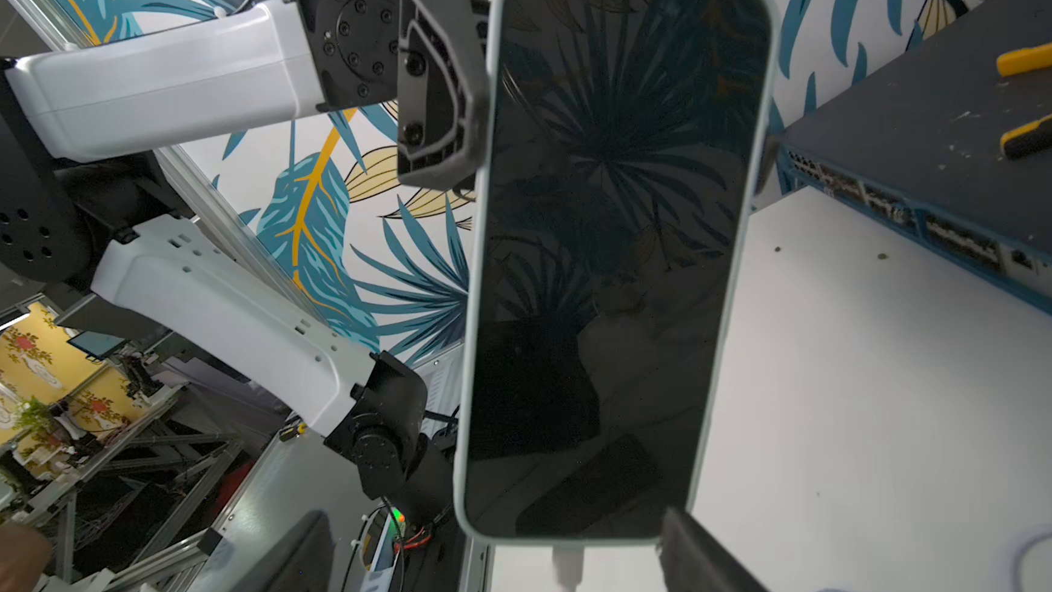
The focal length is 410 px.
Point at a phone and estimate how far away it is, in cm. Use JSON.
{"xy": [607, 255], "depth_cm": 10.5}
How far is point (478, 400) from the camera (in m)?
0.11
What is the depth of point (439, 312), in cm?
68.9
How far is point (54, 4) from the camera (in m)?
0.54
